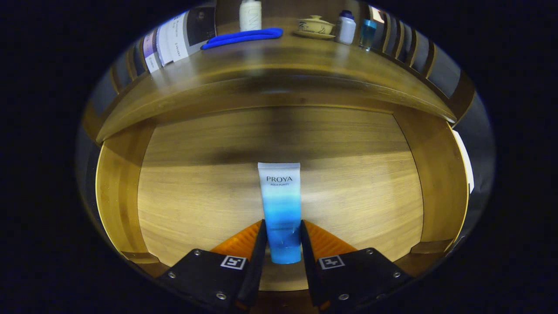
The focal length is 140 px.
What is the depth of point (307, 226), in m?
0.124
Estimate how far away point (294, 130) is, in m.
0.183
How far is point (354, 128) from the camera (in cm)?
18.5
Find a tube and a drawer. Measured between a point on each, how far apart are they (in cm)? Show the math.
Tube: at (281, 209), depth ≈ 12.8 cm
Drawer: at (183, 192), depth ≈ 15.3 cm
Gap across the image ≈ 13.1 cm
Depth gap = 15.3 − 12.8 = 2.5 cm
Total distance = √(gap across the image² + depth gap²) = √(13.1² + 2.5²) = 13.3 cm
